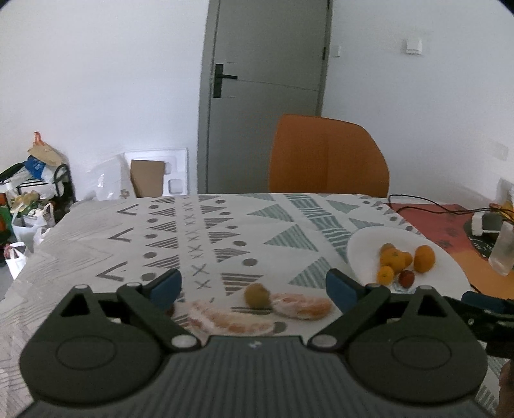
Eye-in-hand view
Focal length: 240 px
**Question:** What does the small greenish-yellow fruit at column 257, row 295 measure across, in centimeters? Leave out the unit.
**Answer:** 2.7

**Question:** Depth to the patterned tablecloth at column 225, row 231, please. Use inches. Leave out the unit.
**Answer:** 14.0

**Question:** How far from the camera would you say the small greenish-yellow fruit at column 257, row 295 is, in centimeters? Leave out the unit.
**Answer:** 23.6

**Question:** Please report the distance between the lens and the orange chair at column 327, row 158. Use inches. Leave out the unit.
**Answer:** 30.4

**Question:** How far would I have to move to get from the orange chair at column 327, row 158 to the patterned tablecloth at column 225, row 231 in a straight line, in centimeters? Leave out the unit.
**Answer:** 55.3

